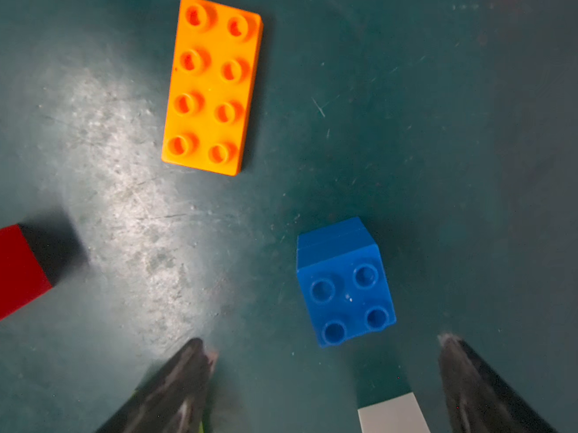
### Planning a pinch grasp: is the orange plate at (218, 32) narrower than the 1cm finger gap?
no

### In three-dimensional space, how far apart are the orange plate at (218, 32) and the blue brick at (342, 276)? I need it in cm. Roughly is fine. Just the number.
11

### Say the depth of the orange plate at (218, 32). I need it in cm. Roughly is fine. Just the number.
12

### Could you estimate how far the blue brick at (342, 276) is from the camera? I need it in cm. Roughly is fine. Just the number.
11

